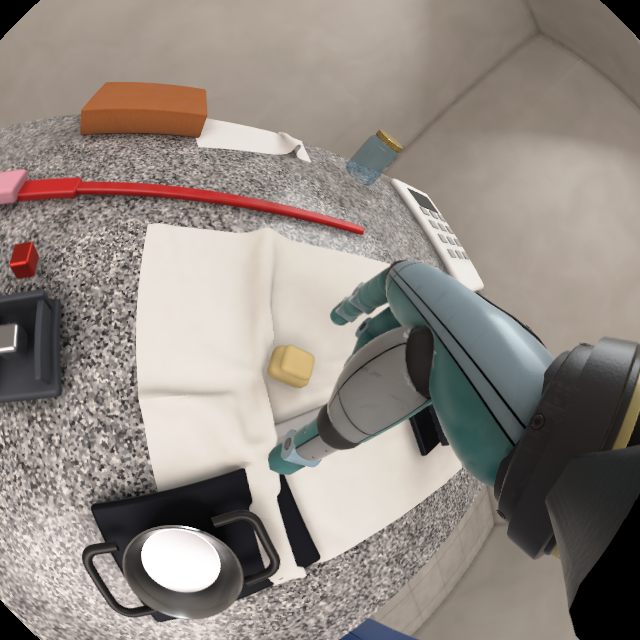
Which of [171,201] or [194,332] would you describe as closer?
[194,332]

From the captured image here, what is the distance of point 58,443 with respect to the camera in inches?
4.99

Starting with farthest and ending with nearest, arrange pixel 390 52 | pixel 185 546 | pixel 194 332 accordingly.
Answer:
pixel 390 52
pixel 194 332
pixel 185 546

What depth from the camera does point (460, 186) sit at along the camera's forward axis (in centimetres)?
162.5

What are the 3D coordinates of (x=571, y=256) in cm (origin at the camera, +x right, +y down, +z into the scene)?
(164.1, -41.4, 105.8)

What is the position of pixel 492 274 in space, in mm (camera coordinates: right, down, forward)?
(1259, -332, 1558)

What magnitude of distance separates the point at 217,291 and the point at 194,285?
1.17 inches

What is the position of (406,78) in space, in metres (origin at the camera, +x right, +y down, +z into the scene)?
(0.632, -1.765, 1.201)

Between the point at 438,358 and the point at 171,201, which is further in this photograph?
the point at 171,201

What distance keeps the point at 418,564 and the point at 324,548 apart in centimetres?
20.8

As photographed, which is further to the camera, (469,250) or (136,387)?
(469,250)

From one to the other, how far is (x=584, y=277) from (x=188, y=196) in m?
2.020

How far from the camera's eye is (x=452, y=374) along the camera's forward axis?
6.6cm

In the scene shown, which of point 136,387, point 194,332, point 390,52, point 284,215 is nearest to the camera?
point 136,387

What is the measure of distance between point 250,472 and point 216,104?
5.963ft

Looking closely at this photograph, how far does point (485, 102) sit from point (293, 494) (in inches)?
101.38

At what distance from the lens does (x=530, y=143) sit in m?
1.076

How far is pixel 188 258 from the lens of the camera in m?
0.287

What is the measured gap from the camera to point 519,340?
5.8 cm

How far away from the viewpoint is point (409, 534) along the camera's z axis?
278 millimetres

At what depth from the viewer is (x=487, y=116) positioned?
1.258 metres

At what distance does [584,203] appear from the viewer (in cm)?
89.4

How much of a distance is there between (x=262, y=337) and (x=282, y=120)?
1.793 meters
